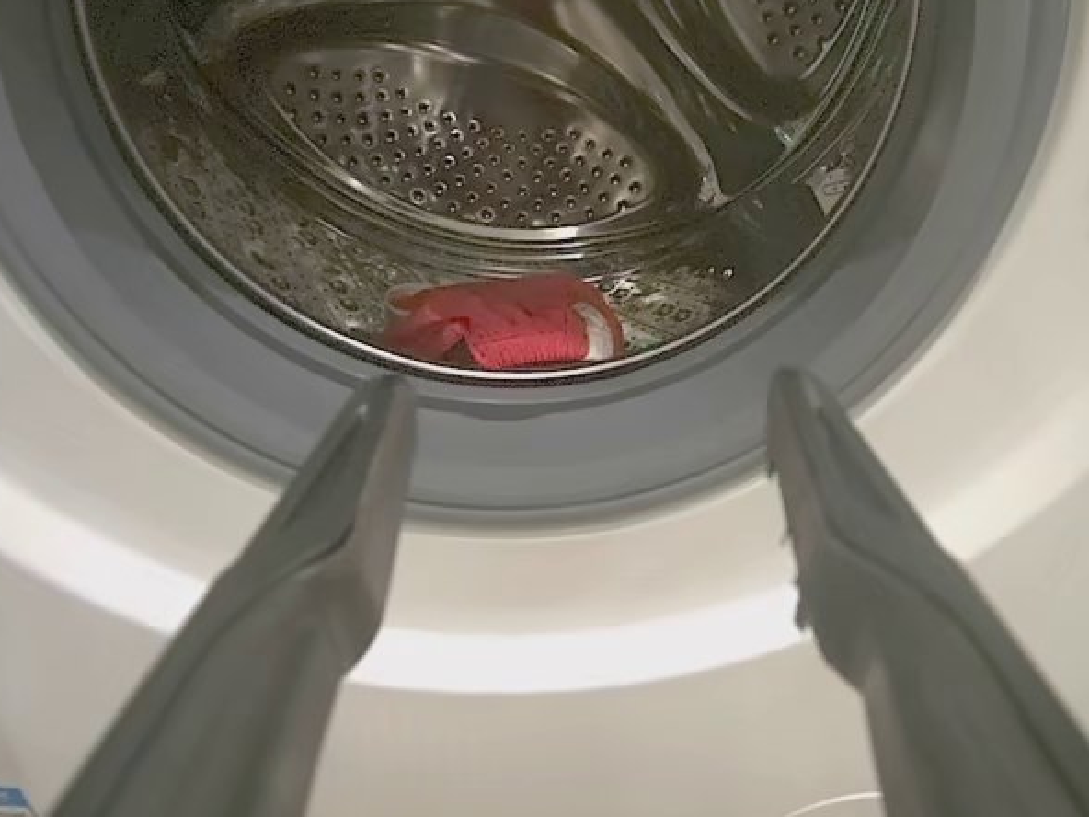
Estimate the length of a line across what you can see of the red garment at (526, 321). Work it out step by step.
True span ≈ 11.3 cm
Edges: (386, 331), (615, 315)
Span in the image = √((615 − 386)² + (331 − 315)²) = 230 px
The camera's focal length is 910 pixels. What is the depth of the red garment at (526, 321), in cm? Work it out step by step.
Depth = focal length × true span / span in the image = 910 × 11.3 / 230 = 44.7 cm
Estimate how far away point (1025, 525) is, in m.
0.341
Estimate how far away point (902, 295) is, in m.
0.303
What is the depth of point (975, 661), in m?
0.067
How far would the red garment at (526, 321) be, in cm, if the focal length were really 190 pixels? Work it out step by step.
Depth = focal length × true span / span in the image = 190 × 11.3 / 230 = 9.3 cm
